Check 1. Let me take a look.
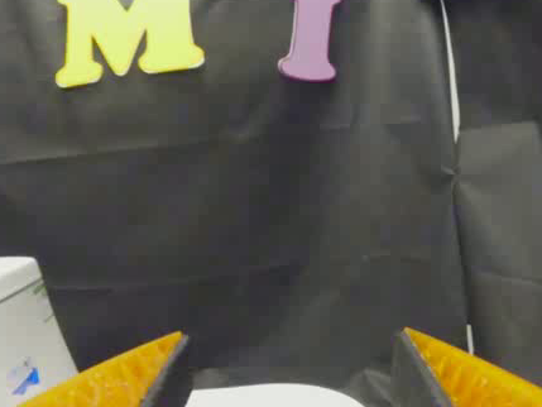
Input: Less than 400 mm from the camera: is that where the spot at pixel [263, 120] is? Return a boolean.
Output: false
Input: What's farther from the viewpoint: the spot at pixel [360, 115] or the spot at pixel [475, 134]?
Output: the spot at pixel [360, 115]
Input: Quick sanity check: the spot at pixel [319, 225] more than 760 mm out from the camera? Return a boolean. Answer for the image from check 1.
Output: true
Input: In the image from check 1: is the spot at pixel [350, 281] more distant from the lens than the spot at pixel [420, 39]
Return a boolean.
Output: true
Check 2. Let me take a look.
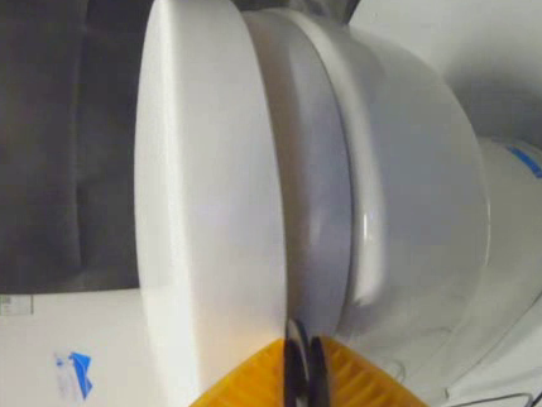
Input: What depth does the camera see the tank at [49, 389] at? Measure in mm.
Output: 413 mm
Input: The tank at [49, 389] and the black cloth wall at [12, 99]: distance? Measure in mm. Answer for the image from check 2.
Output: 697 mm
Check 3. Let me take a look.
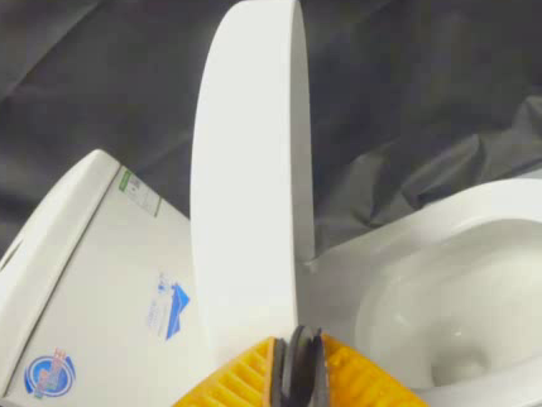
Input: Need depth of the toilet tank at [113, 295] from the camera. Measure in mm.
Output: 398 mm
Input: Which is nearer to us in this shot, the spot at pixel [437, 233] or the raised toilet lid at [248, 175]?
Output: the raised toilet lid at [248, 175]
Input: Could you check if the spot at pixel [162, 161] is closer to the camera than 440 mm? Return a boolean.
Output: false
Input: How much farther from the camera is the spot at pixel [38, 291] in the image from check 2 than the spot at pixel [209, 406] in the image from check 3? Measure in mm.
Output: 957 mm
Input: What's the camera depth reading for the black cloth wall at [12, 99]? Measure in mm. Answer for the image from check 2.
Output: 749 mm
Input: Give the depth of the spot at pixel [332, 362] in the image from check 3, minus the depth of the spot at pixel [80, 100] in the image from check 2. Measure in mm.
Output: -714 mm
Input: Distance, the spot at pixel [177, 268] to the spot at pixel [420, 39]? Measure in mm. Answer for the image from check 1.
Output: 964 mm
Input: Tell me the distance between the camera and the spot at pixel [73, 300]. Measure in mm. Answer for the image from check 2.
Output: 553 mm
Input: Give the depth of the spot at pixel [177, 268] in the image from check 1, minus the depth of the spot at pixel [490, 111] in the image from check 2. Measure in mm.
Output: 572 mm
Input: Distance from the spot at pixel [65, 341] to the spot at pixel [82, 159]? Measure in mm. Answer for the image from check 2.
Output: 587 mm
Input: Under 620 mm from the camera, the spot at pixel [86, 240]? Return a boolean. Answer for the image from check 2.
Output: false
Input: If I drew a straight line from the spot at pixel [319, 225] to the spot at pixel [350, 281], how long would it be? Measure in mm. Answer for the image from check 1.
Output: 222 mm
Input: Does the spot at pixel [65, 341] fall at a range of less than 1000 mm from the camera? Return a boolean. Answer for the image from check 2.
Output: true
